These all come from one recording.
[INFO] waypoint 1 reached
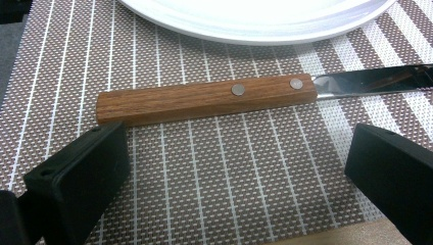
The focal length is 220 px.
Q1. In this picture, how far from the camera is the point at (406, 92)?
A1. 11.3 centimetres

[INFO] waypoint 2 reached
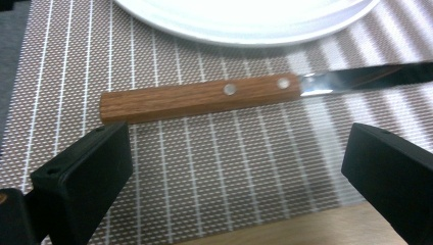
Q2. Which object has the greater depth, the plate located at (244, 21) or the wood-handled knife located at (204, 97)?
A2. The plate

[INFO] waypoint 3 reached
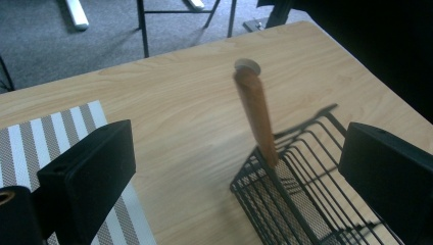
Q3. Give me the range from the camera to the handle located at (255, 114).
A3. 11.8 centimetres

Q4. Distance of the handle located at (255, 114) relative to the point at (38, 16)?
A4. 162.1 centimetres

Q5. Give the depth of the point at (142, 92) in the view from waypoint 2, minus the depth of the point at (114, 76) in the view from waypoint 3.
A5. -23.1 centimetres

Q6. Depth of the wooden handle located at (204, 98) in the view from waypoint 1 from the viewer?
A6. 9.9 centimetres

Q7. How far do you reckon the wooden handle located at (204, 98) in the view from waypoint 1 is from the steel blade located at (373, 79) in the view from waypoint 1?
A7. 8.7 centimetres

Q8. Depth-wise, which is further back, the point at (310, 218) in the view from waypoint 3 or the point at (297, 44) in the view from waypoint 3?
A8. The point at (297, 44) in the view from waypoint 3

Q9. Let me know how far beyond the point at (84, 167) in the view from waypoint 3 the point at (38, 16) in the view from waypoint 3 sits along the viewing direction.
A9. 117.2 centimetres

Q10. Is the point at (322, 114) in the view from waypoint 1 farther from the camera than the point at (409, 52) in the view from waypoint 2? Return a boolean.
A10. False

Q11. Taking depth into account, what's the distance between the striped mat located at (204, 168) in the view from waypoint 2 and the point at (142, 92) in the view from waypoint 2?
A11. 4.8 centimetres

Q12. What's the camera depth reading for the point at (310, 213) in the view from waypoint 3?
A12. 27.3 centimetres

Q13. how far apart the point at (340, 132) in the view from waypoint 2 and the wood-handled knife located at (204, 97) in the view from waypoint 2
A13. 7.2 centimetres

